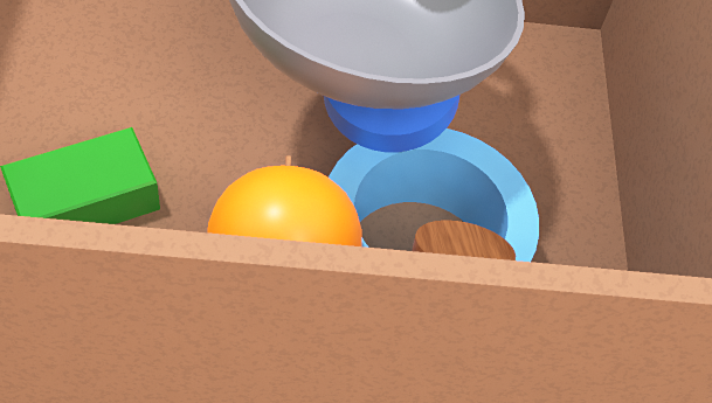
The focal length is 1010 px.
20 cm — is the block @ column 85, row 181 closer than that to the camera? no
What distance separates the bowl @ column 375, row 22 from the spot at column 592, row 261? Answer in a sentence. The direct distance between the bowl @ column 375, row 22 and the spot at column 592, row 261 works out to 17.2 cm.
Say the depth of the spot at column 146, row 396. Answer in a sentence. From the lens, the spot at column 146, row 396 is about 42.9 cm away.
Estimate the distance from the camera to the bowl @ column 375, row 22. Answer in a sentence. From the lens, the bowl @ column 375, row 22 is about 51.3 cm away.
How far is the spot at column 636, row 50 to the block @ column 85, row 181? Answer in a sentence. A string stretched from the spot at column 636, row 50 to the block @ column 85, row 181 would measure 30.7 cm.
